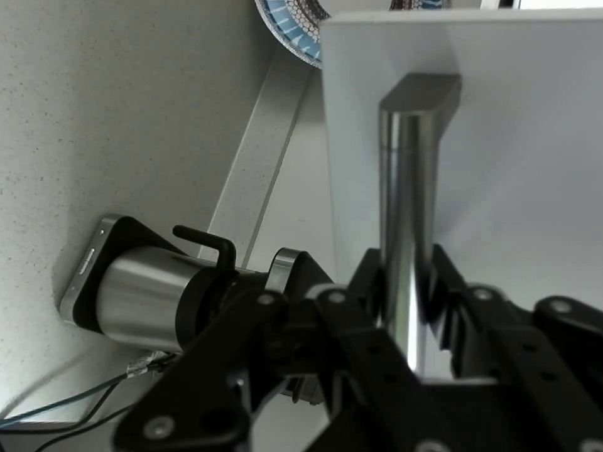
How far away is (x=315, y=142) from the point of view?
1.043m

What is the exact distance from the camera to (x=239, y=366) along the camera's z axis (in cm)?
9.9

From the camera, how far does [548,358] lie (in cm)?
9.3

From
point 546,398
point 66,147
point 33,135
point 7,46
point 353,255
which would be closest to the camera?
point 546,398

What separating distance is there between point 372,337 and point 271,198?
92.8cm

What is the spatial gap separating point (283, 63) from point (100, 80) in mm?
556

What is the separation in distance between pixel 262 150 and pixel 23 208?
1.800 feet

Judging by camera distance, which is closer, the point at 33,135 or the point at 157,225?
the point at 33,135

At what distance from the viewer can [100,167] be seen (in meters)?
0.705

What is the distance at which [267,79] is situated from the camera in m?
1.125

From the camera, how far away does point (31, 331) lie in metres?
0.640

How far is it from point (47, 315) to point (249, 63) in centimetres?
66.8

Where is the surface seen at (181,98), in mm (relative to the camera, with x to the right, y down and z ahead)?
(-218, -234, 850)

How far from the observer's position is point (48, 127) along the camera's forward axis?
612 mm

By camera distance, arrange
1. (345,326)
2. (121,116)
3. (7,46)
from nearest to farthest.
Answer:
(345,326)
(7,46)
(121,116)

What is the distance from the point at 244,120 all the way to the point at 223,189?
0.169 m

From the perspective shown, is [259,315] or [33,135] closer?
[259,315]

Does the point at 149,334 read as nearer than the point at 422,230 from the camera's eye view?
No

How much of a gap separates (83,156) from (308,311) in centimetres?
64.6

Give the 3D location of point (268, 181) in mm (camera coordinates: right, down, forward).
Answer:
(-73, -98, 1023)

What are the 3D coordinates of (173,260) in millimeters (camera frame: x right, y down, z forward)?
(-192, 51, 697)

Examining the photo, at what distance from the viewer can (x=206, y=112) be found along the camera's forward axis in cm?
92.5

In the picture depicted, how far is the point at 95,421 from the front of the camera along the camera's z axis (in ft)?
2.490
